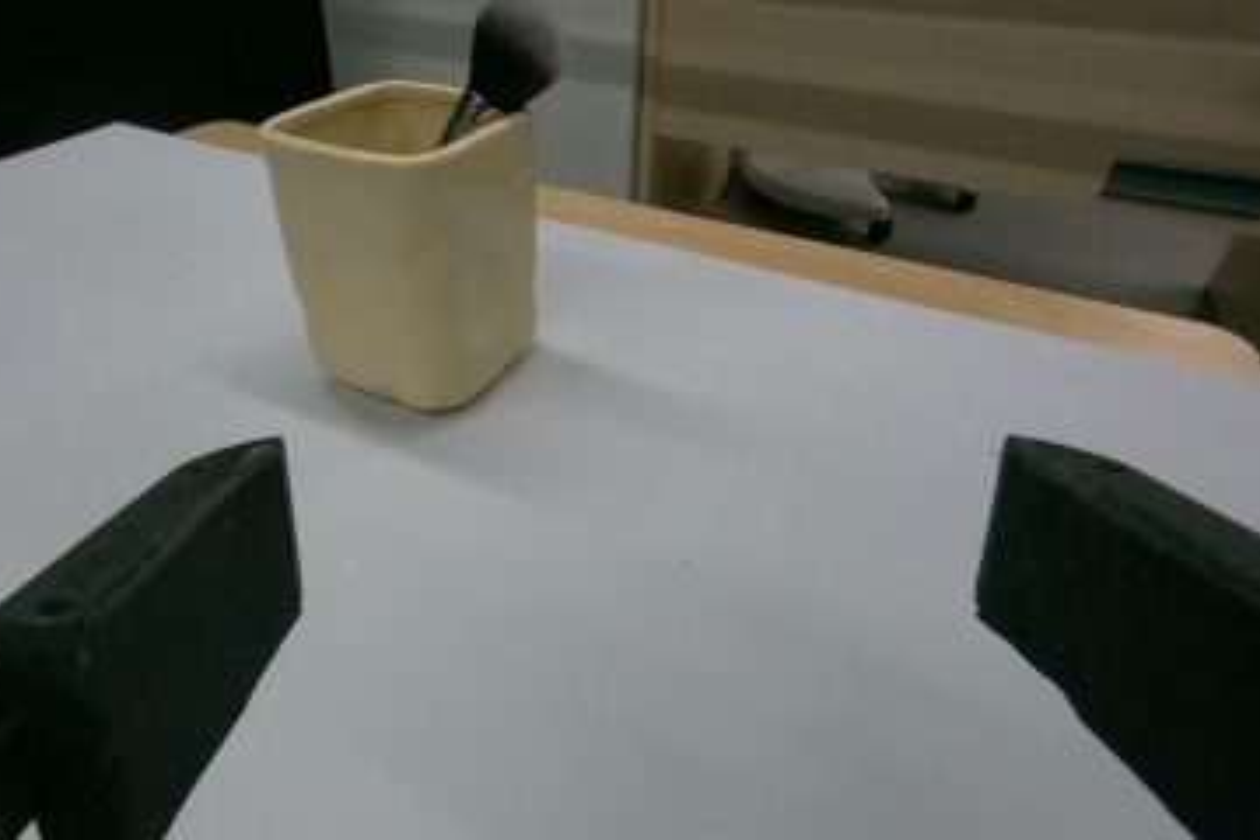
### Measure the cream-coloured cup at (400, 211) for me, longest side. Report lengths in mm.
Around 140mm long.

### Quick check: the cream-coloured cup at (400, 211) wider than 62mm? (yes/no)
yes

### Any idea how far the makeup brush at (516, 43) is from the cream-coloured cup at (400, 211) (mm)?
That's roughly 74mm.

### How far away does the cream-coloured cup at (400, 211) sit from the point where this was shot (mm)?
It's about 257mm away.

